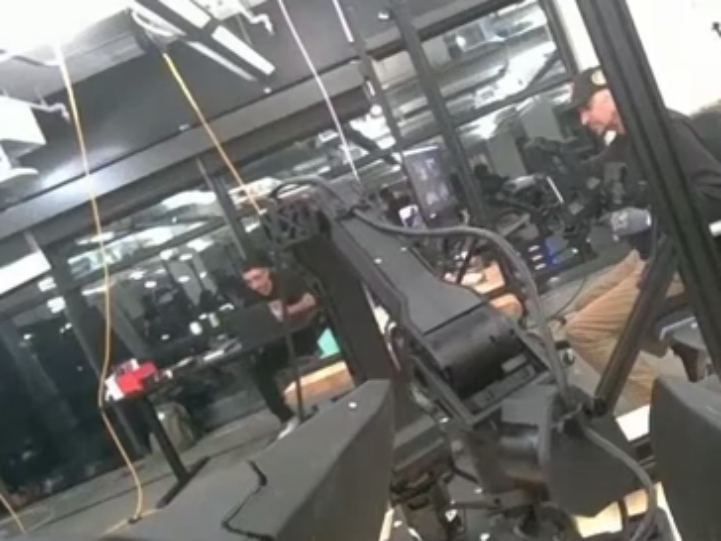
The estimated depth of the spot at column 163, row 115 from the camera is 459 cm.
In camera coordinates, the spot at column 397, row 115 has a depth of 376 cm.
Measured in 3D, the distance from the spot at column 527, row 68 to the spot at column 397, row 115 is 110 cm.
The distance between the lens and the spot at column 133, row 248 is 472 cm.
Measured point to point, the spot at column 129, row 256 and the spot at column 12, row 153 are 99 cm apart.
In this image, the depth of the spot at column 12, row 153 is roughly 471 cm.
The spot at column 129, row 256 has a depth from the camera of 473 cm.
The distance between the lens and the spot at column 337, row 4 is 431 cm.
